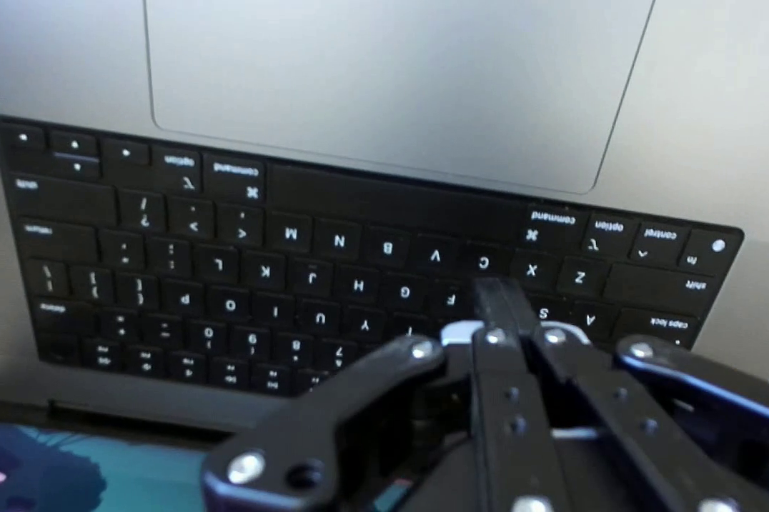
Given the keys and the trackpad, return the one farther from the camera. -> keys
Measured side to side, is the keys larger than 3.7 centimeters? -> no
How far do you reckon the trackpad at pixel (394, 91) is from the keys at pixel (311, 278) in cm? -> 8.2
